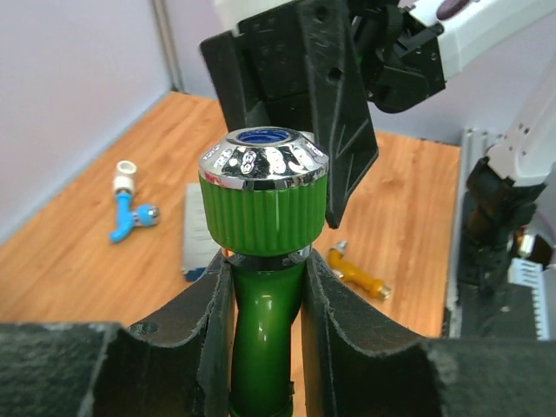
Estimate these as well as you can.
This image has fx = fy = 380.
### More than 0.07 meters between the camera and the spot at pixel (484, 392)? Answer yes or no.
No.

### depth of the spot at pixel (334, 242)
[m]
0.613 meters, roughly.

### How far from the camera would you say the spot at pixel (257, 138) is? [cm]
The spot at pixel (257, 138) sits about 10.7 centimeters away.

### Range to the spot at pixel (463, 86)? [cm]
I'd say 75.4 centimeters.

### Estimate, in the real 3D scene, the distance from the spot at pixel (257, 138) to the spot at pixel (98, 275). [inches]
About 22.1 inches.

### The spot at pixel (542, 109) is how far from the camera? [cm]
It's roughly 43.5 centimeters from the lens.

